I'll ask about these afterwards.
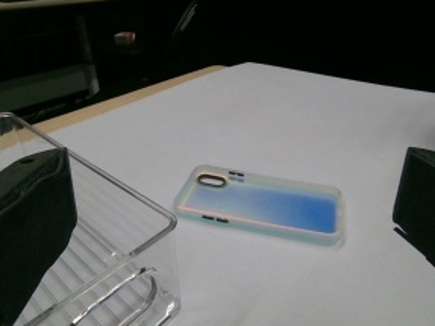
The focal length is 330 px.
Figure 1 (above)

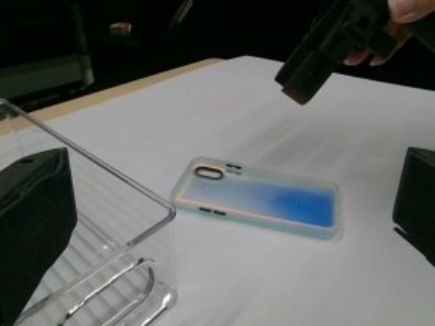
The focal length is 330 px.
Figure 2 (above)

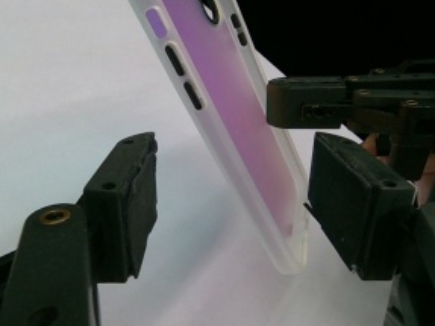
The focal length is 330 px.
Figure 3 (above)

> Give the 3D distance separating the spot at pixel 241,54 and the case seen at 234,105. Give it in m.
I'd say 0.038m.
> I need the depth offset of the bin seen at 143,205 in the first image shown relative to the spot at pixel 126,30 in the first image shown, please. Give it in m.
Estimated -1.958m.
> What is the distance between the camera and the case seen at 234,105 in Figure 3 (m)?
Around 0.154m.
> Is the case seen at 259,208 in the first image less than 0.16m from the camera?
no
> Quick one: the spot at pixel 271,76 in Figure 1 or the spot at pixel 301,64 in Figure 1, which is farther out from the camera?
The spot at pixel 301,64 in Figure 1 is the more distant one.
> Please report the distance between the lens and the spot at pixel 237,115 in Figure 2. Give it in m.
The spot at pixel 237,115 in Figure 2 sits about 0.470m away.
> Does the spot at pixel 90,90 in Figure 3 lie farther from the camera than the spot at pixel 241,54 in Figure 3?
yes
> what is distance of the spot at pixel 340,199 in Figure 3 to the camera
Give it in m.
Maybe 0.094m.
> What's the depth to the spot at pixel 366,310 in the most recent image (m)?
Its depth is about 0.279m.
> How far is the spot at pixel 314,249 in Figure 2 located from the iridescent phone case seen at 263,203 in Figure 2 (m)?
The distance is about 0.064m.
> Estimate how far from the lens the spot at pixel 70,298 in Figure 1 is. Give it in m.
I'd say 0.143m.
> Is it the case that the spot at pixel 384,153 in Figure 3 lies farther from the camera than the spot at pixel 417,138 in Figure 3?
yes
